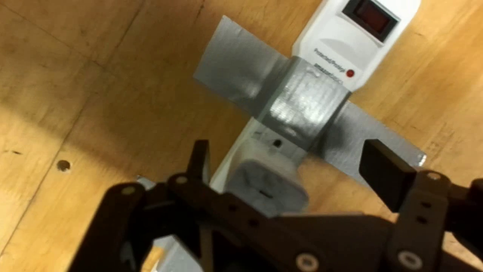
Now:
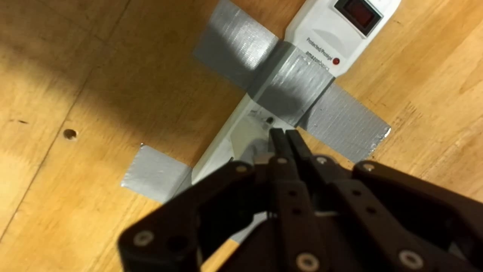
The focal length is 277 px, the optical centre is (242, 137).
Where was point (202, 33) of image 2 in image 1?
[203, 54]
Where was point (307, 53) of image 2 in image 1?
[315, 65]
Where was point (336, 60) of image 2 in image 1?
[350, 72]
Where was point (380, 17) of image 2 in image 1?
[397, 21]
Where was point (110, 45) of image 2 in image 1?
[108, 70]
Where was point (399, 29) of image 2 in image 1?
[422, 41]
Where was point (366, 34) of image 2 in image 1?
[382, 40]
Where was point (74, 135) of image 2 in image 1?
[67, 167]
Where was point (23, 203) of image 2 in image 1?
[10, 245]
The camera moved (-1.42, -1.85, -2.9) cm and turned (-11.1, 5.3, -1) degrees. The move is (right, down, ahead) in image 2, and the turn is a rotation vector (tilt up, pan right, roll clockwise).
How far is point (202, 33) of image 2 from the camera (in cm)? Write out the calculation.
Same point in image 1: (203, 54)
Lens distortion: small
With the camera's turn undone = (203, 54) rotated by (11.1, -5.3, 1) degrees = (174, -12)
Disparity in y = -12 - 33 = -45 px
Pixels from centre = -12 - 137 = -149 px
Depth = (focal length × move down - pixels from centre × move ahead) / disparity = (277 × (-1.85) - (-149) × (-2.9)) / (-45) = (-512.45 - 432.1) / (-45) = -944.55 / (-45) = 21.0 cm
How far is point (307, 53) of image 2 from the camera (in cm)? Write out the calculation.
Same point in image 1: (315, 65)
Lens distortion: small
With the camera's turn undone = (315, 65) rotated by (11.1, -5.3, 1) degrees = (294, 7)
Disparity in y = 7 - 53 = -46 px
Pixels from centre = 7 - 137 = -130 px
Depth = (focal length × move down - pixels from centre × move ahead) / disparity = (277 × (-1.85) - (-130) × (-2.9)) / (-46) = (-512.45 - 377) / (-46) = -889.45 / (-46) = 19.3 cm
